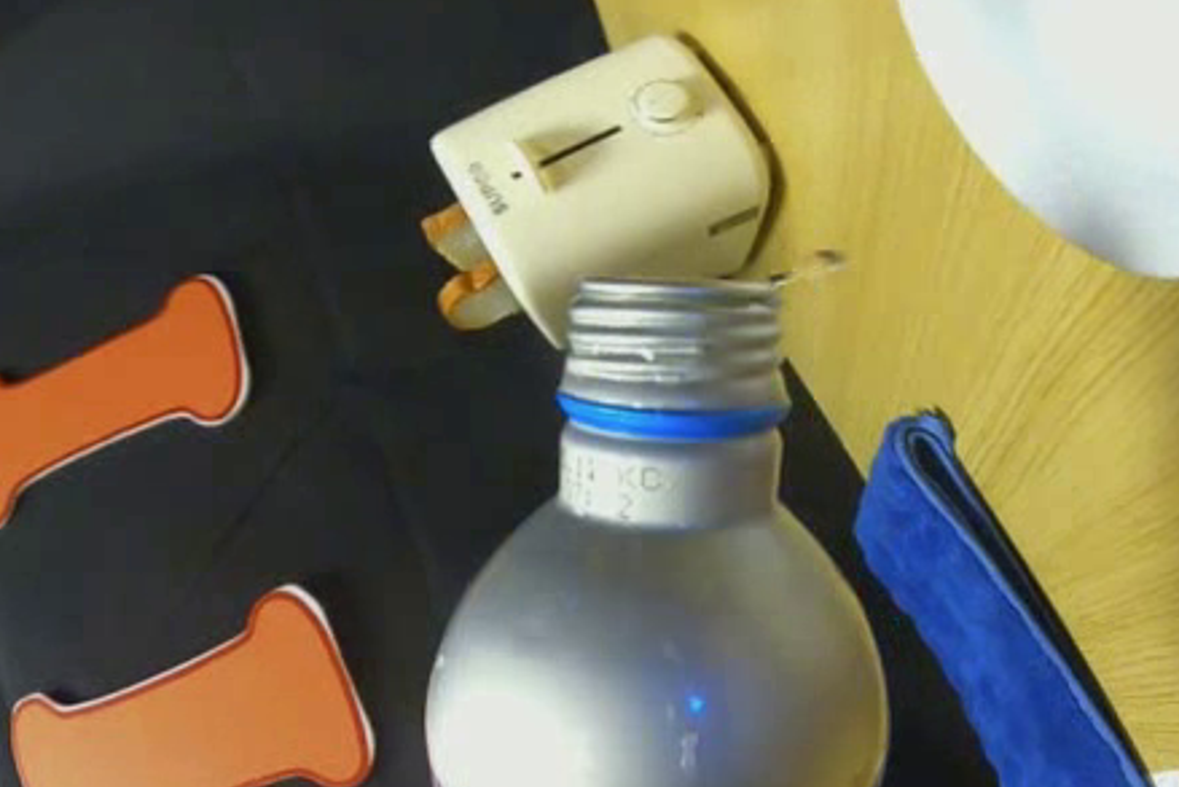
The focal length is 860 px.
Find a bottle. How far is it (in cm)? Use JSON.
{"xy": [659, 726], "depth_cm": 8.5}
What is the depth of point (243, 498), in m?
0.560
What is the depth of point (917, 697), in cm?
50.1
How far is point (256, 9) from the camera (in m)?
0.463
